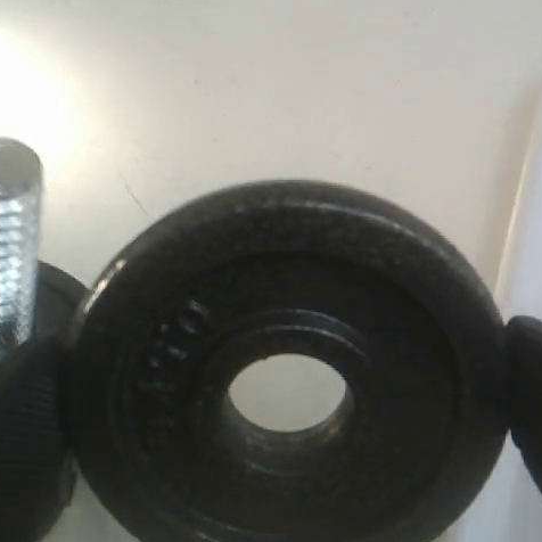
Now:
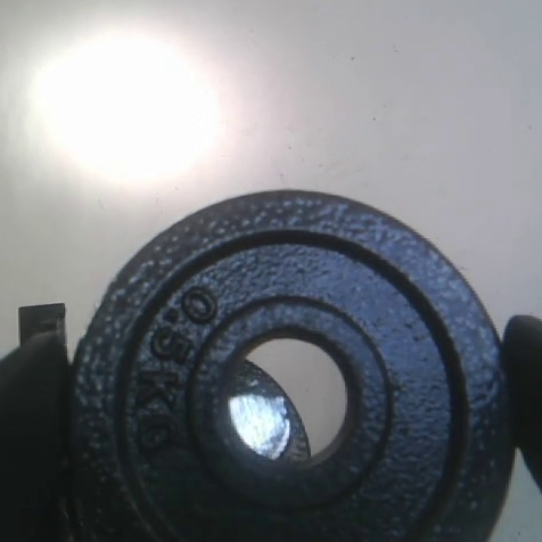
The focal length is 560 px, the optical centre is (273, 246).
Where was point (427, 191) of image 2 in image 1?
hidden
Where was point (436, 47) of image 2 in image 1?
[268, 84]
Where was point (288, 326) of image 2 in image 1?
moved
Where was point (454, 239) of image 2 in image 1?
hidden
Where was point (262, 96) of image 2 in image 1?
[111, 110]
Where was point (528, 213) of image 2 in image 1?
hidden
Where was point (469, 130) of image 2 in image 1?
[292, 157]
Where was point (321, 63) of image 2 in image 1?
[169, 86]
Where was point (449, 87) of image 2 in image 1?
[277, 119]
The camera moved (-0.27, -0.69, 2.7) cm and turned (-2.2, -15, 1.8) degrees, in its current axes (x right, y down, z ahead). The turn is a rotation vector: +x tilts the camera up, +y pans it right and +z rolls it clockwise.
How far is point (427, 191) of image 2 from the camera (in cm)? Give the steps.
Match in image 1: hidden, so can't triangulate
Depth by eye ≈ 24.8 cm
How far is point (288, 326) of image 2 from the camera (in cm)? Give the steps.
Match in image 1: it moved, so can't triangulate
Depth by eye ≈ 10.0 cm
